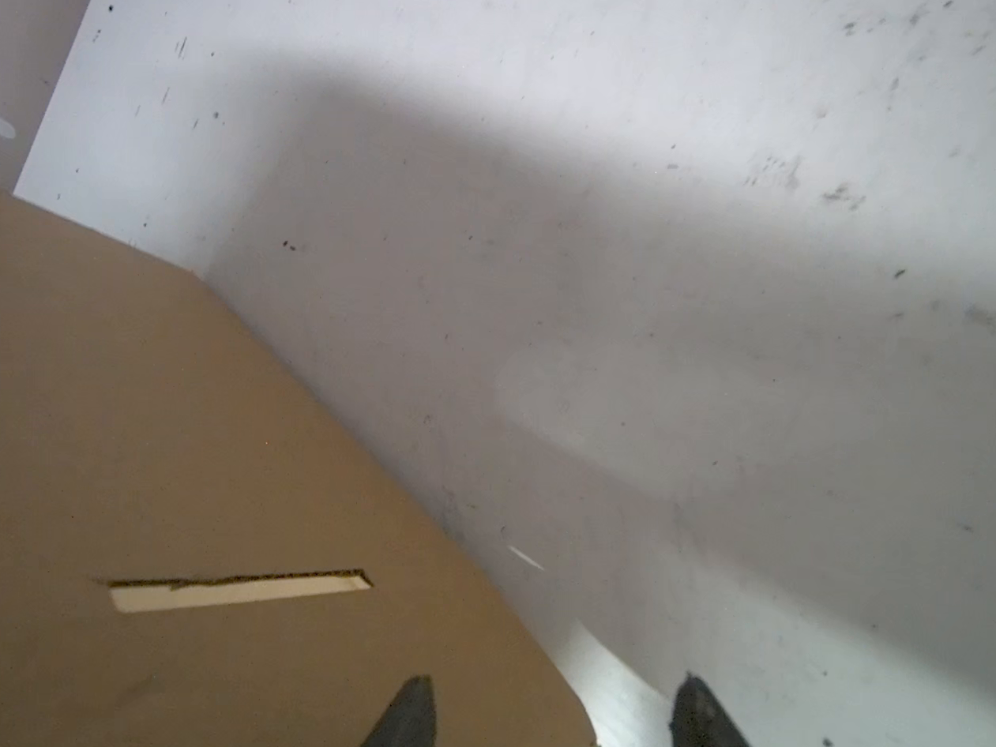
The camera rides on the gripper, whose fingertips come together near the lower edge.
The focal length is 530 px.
wrist-cam end effector alignment to the cardboard at (x=59, y=436) - left: 0.109 meters, up: 0.030 meters
gripper advance to level with the cardboard at (x=59, y=436) - 0.038 meters
